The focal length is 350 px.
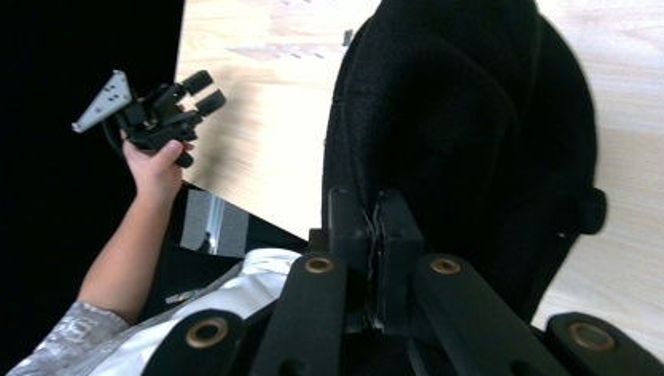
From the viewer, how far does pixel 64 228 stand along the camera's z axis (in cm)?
121.8

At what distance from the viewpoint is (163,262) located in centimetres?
59.8

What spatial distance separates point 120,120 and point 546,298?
498 mm

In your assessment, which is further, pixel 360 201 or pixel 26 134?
pixel 26 134

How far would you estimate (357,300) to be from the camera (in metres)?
0.083

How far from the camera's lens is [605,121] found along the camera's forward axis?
0.263 metres

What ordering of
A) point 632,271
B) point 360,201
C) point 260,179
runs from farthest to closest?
point 260,179 > point 632,271 > point 360,201

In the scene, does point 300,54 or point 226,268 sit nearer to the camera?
point 300,54

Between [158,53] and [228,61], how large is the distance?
853 millimetres

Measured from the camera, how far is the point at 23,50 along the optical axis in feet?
3.200

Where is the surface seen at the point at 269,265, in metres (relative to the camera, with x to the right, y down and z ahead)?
(-0.095, 0.119, 0.532)

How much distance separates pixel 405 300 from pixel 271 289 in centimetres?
43.9

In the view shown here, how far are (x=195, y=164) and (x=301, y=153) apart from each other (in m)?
0.264

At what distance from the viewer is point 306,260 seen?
0.074 metres

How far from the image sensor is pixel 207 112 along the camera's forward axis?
46.7cm

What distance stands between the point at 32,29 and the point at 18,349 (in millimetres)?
1111

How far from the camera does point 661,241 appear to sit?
24.4cm

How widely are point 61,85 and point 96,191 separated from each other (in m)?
0.380

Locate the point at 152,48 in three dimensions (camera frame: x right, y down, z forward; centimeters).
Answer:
(-63.1, -48.9, 120.7)

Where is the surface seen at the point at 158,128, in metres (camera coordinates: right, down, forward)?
(-0.227, -0.078, 0.451)

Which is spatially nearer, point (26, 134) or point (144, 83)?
point (26, 134)

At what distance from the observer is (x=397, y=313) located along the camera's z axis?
8.1cm

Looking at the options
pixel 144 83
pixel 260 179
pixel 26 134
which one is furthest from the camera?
pixel 144 83
